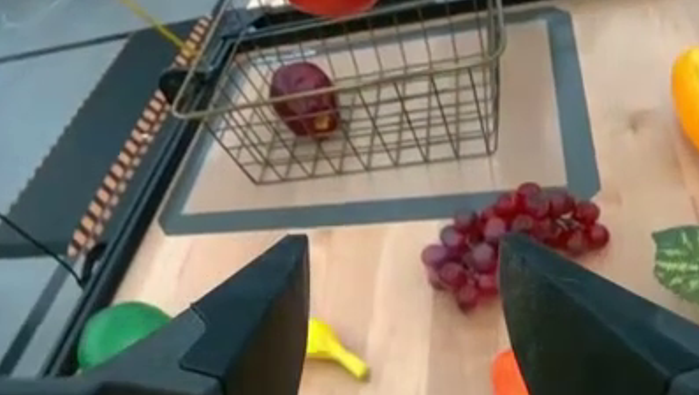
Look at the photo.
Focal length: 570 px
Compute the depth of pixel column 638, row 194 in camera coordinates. About 43 cm
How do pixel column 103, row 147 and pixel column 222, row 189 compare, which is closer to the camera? Pixel column 222, row 189
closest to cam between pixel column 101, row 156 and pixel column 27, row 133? Pixel column 101, row 156
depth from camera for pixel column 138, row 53 About 284 cm
